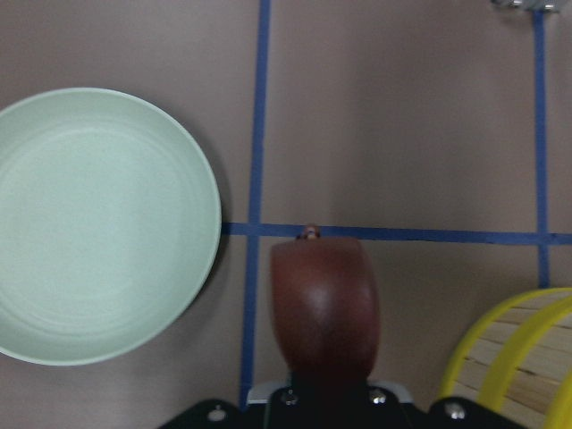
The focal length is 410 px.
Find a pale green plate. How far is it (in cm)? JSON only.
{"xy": [110, 203], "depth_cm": 31.7}
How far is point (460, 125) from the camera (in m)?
0.351
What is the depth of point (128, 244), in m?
0.313
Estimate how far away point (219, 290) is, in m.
0.314
